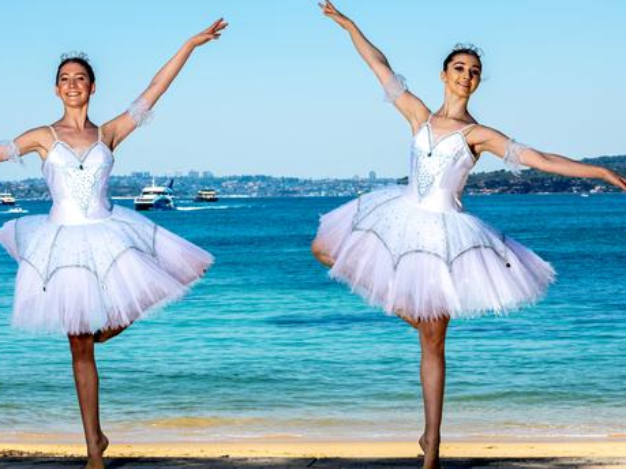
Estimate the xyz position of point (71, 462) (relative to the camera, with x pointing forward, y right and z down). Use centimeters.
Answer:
(789, -141, 134)

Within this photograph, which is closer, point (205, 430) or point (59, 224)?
point (59, 224)

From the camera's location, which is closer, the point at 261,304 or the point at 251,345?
the point at 251,345

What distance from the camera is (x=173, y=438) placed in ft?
47.2

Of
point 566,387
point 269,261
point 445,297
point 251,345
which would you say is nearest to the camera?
point 445,297

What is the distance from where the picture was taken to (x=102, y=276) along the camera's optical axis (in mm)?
7101

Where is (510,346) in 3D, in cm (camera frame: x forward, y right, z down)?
(2273, 331, 188)

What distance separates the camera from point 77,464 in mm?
7801

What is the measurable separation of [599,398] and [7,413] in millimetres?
7357

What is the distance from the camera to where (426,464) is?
7.17 meters

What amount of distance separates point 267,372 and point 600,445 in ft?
25.2

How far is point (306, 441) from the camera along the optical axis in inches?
546

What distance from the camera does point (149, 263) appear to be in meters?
7.18

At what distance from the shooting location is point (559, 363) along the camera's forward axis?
20.7 metres

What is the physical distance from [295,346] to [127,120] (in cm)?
1654

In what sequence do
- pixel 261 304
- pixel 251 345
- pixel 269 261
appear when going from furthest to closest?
pixel 269 261, pixel 261 304, pixel 251 345

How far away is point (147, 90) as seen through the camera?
24.5 ft

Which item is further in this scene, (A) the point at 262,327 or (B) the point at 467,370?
(A) the point at 262,327

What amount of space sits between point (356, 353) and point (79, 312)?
1517cm

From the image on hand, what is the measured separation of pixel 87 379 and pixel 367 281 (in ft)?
5.23

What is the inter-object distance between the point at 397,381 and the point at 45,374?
516 centimetres

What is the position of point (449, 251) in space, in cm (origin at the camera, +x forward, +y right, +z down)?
(708, 71, 9)

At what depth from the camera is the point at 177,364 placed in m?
21.1
